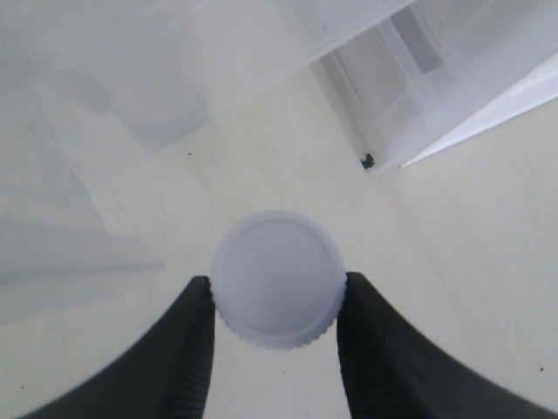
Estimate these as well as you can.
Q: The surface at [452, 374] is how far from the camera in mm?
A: 71 millimeters
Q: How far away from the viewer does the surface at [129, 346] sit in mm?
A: 211 millimeters
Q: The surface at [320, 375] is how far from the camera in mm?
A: 221 millimeters
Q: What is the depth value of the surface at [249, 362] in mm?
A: 217 millimeters
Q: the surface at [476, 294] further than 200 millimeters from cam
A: yep
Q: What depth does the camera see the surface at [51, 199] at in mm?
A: 224 millimeters
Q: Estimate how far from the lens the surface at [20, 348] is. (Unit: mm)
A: 203 millimeters
